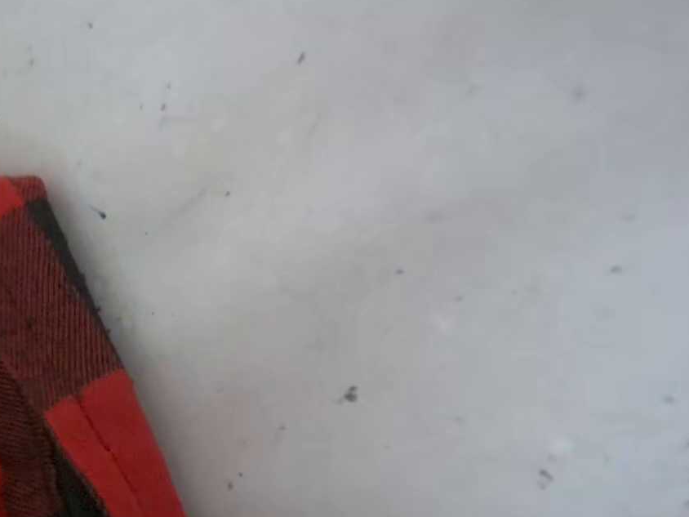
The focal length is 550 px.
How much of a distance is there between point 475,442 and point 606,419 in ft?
0.064

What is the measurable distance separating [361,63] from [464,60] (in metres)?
0.018

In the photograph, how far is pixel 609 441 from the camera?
0.102 meters

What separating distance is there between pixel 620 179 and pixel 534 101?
0.058ft

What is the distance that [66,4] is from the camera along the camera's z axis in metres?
0.125

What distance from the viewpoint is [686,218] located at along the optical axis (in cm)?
10.5

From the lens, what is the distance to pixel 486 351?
0.106 meters

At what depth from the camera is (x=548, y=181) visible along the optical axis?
0.353 feet

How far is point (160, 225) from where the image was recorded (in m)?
0.116

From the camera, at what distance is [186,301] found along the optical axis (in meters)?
0.114

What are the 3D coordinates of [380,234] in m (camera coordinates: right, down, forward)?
(0.005, -0.004, 0.110)

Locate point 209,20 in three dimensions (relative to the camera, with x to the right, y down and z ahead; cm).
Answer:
(-2.9, -4.7, 11.9)

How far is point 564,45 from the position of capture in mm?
109

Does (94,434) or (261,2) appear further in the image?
(261,2)

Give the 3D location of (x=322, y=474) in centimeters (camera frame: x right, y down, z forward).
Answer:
(-0.5, 3.9, 10.7)

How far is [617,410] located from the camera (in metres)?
0.103

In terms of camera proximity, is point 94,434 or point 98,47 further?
point 98,47

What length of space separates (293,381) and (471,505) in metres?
0.037

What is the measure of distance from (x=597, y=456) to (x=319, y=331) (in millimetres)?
48
